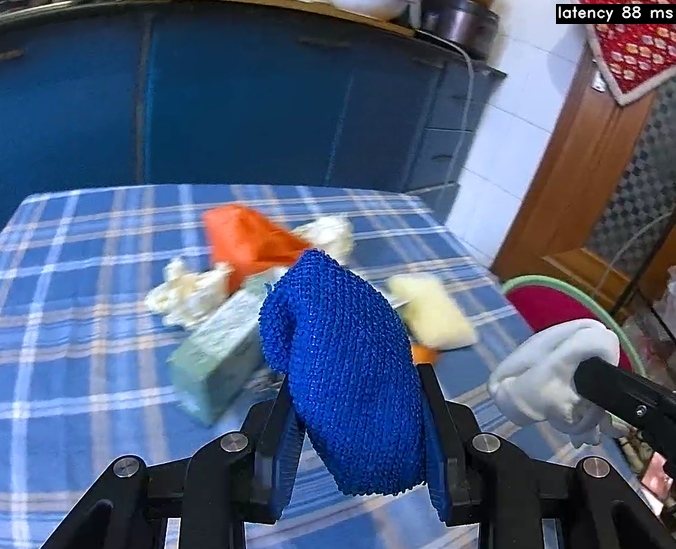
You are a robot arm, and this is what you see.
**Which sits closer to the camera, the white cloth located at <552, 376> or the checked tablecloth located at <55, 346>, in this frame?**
The white cloth.

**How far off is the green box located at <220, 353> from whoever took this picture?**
Roughly 18.8 cm.

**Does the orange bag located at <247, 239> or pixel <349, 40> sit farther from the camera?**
Pixel <349, 40>.

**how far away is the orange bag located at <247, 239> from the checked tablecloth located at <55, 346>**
Roughly 17.6 cm.

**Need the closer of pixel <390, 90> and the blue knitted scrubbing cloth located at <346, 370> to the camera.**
The blue knitted scrubbing cloth located at <346, 370>.

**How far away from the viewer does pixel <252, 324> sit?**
Roughly 20.8 cm.

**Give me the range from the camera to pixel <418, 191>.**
Roughly 127.2 cm.

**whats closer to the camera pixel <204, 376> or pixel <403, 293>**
Pixel <204, 376>.

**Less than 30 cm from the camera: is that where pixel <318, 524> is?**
Yes.

